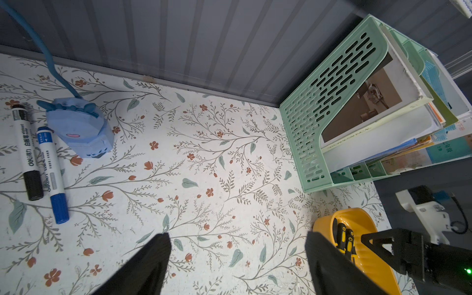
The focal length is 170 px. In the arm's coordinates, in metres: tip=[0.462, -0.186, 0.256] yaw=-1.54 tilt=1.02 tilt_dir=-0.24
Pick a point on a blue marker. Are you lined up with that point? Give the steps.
Blue marker: pixel (56, 191)
Spot straight below the gripper: (180, 241)
Gap right in the picture ≈ -0.180 m
Gap up in the picture ≈ 0.059 m
Picture right, in the arm's axes = (cos(yaw), sin(yaw)) = (cos(-1.54), sin(-1.54)) = (0.031, -1.000)
Picture up, in the arm's axes = (-sin(yaw), cos(yaw)) = (1.000, 0.031)
Move = gap right × picture right + gap up × picture up = -0.180 × (0.031, -1.000) + 0.059 × (1.000, 0.031) = (0.053, 0.182) m
Target = tip + move = (0.462, -0.186) + (0.053, 0.182) = (0.515, -0.004) m
Length of the move = √(0.053² + 0.182²) = 0.190 m
Lined up (within 0.02 m)? 0.190 ≥ 0.02, so no
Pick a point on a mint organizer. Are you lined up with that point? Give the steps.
Mint organizer: pixel (318, 98)
Spot straight below the gripper: (180, 241)
Gap right in the picture ≈ 0.257 m
Gap up in the picture ≈ 0.279 m
Picture right, in the arm's axes = (cos(yaw), sin(yaw)) = (cos(-1.54), sin(-1.54)) = (0.031, -1.000)
Picture up, in the arm's axes = (-sin(yaw), cos(yaw)) = (1.000, 0.031)
Move = gap right × picture right + gap up × picture up = 0.257 × (0.031, -1.000) + 0.279 × (1.000, 0.031) = (0.287, -0.248) m
Target = tip + move = (0.462, -0.186) + (0.287, -0.248) = (0.749, -0.434) m
Length of the move = √(0.287² + (-0.248)²) = 0.379 m
Lined up (within 0.02 m)? 0.379 ≥ 0.02, so no
